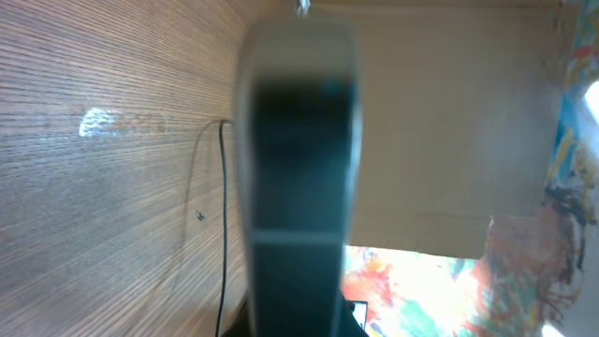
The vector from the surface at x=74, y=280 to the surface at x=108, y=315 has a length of 4.9 centimeters.
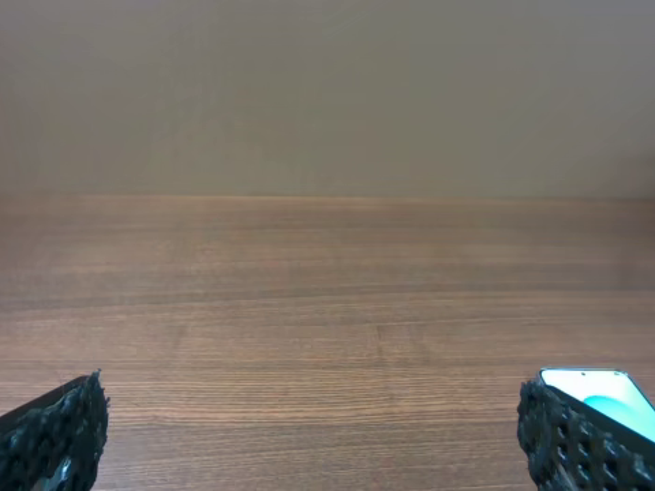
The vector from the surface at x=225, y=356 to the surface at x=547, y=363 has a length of 25.6 centimeters.
